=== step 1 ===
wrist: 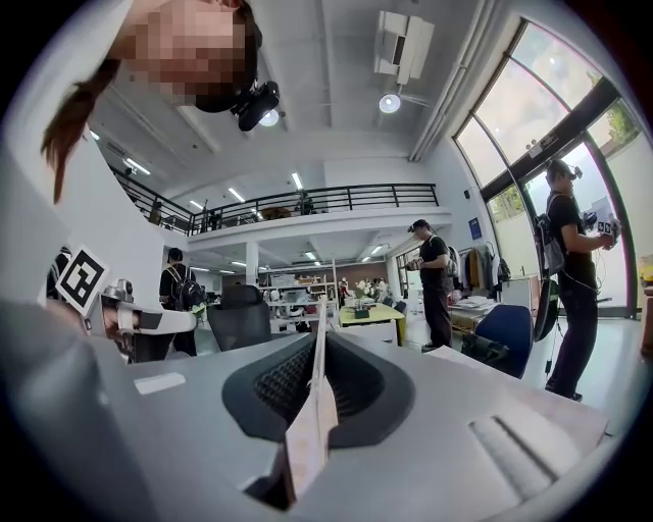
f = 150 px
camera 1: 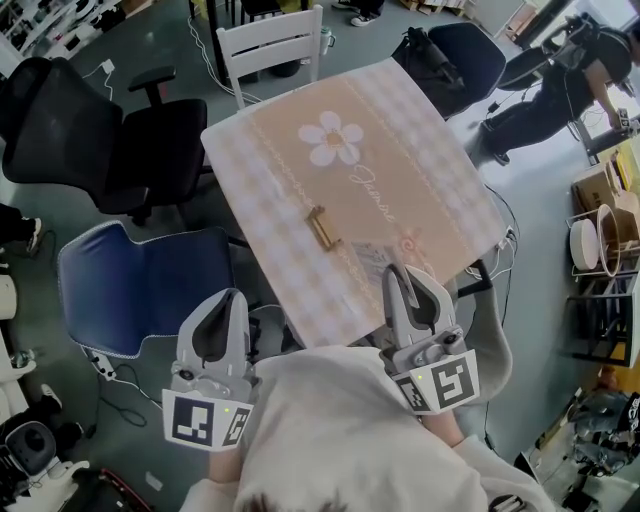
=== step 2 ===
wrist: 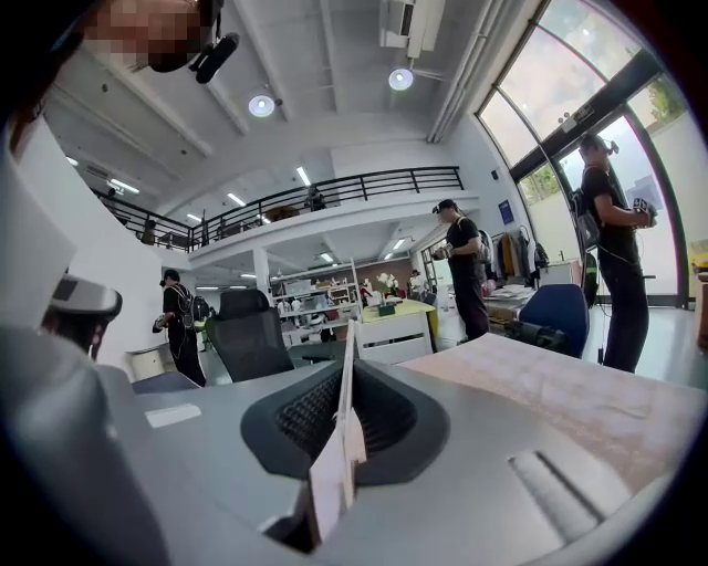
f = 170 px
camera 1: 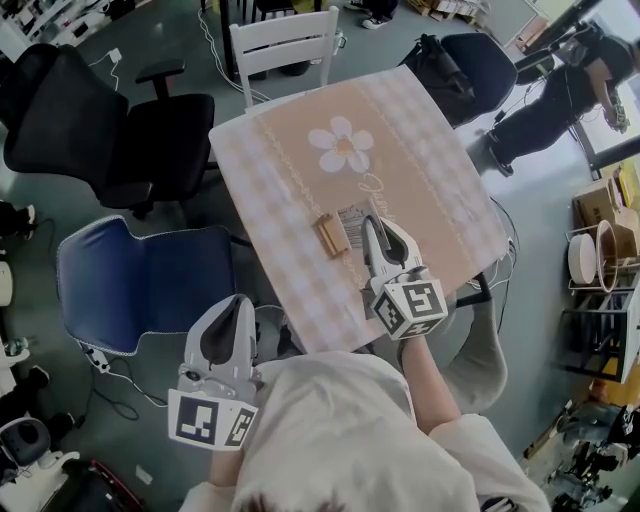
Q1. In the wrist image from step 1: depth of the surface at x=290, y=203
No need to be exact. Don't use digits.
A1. Four hundred twenty-two centimetres.

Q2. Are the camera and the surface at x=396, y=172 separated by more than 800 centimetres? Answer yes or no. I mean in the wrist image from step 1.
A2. No.

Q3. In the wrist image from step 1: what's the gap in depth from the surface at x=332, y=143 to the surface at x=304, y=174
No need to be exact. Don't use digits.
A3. One hundred thirty-eight centimetres.

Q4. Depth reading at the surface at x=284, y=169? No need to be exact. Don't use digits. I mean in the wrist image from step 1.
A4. Five hundred twenty-eight centimetres.

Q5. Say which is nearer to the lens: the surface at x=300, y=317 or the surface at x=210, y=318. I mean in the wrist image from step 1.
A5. The surface at x=210, y=318.

